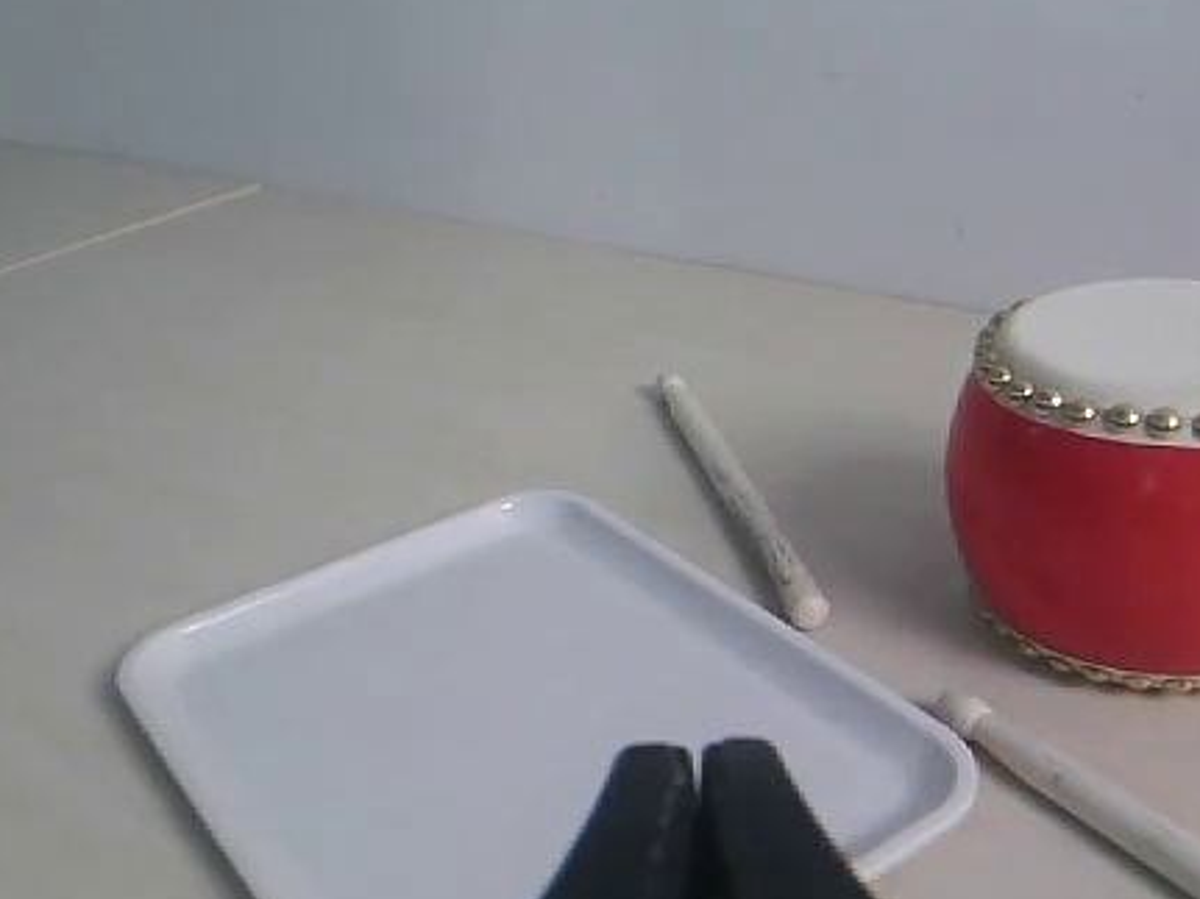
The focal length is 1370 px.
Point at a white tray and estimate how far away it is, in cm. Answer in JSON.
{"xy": [496, 725], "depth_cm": 46.0}
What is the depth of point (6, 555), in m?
0.586
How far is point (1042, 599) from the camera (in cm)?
44.7
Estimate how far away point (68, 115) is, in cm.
121.2
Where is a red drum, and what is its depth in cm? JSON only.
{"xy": [1162, 482], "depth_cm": 41.0}
